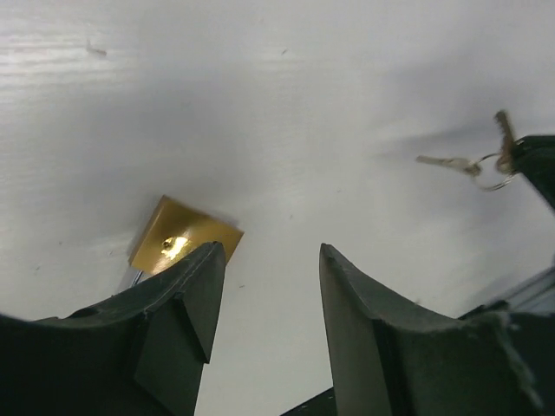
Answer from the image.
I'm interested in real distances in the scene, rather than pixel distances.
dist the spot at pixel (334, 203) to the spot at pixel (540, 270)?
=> I get 465 mm.
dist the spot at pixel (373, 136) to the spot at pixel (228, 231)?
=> I get 142 mm.
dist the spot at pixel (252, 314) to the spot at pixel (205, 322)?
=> I get 154 mm.
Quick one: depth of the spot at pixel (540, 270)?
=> 531 mm or so.
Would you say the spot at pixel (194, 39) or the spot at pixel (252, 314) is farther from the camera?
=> The spot at pixel (252, 314), by depth.
